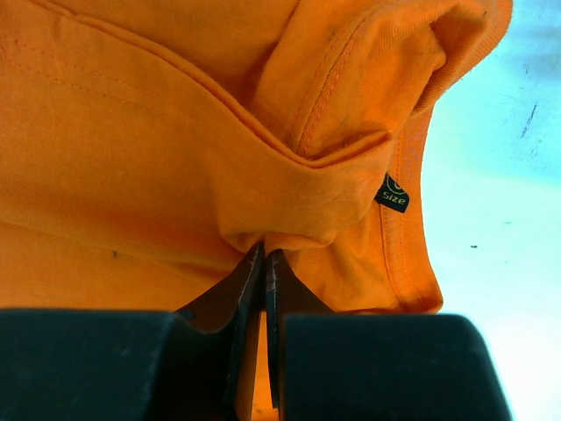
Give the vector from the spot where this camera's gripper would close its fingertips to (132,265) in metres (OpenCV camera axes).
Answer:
(-0.061, 0.006, 0.007)

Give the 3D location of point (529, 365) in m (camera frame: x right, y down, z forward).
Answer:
(0.181, 0.109, 0.247)

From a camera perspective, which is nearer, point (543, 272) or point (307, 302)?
point (307, 302)

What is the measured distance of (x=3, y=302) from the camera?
15.3 cm

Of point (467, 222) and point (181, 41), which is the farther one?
point (467, 222)

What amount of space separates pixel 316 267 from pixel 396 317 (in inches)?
5.38

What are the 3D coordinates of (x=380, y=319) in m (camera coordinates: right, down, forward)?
(0.010, 0.011, 0.035)

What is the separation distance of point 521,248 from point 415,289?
70mm

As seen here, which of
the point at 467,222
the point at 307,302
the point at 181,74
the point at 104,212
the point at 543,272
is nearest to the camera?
the point at 307,302

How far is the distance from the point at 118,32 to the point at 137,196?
0.193ft

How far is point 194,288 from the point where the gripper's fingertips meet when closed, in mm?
43

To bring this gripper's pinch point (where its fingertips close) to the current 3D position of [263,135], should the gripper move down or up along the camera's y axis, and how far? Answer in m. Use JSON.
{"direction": "up", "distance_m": 0.044}

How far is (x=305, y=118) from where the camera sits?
0.114 meters

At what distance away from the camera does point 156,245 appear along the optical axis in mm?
148

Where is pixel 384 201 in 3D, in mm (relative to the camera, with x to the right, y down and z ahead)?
(47, -7, 157)

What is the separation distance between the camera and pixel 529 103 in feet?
0.515

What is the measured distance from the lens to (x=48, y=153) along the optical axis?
0.126 meters

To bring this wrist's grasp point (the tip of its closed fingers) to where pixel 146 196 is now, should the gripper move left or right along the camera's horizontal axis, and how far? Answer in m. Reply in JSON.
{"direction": "left", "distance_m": 0.048}

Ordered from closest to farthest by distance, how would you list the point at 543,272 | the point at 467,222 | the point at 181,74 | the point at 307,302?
the point at 307,302
the point at 181,74
the point at 467,222
the point at 543,272

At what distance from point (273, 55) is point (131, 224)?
0.288 feet

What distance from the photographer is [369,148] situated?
0.395ft

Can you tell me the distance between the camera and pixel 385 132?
12.1cm

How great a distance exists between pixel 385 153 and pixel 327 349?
100mm

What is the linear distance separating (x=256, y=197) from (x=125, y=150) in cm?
5.3

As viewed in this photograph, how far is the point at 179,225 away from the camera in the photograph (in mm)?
147

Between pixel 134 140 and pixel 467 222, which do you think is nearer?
pixel 134 140

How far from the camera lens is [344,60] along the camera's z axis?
0.106 metres
